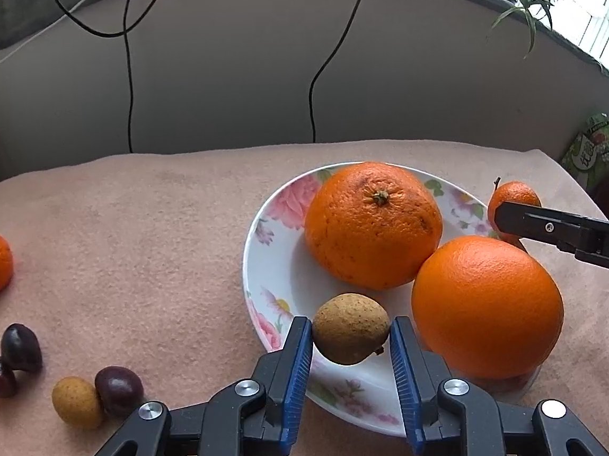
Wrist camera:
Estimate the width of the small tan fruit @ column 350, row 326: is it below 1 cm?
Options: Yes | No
No
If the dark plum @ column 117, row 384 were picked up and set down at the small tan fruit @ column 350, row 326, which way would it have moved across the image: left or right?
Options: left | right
right
